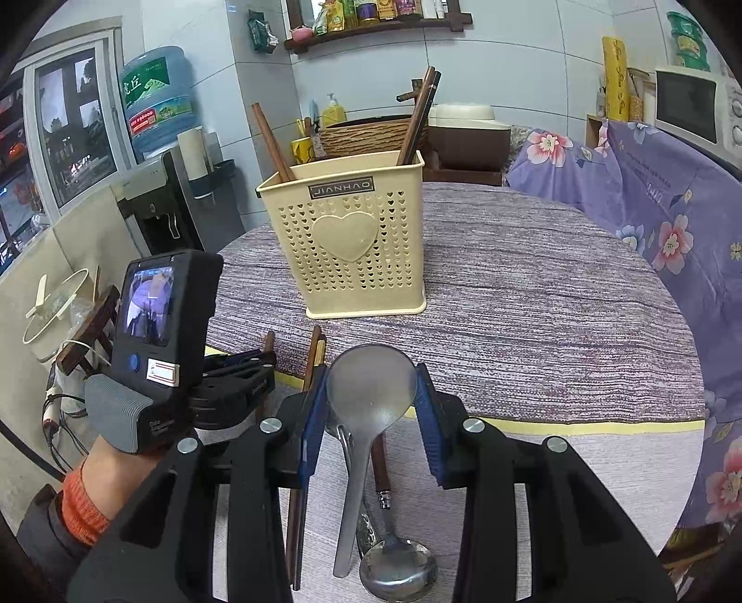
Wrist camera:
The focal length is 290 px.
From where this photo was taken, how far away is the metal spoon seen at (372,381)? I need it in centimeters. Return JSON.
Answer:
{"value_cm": 10.8}
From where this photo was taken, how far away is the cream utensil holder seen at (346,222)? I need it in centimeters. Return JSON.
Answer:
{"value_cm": 23.4}
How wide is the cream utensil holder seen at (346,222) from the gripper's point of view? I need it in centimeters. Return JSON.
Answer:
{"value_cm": 13.0}
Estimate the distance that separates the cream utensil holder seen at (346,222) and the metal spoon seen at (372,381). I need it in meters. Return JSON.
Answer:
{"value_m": 0.160}
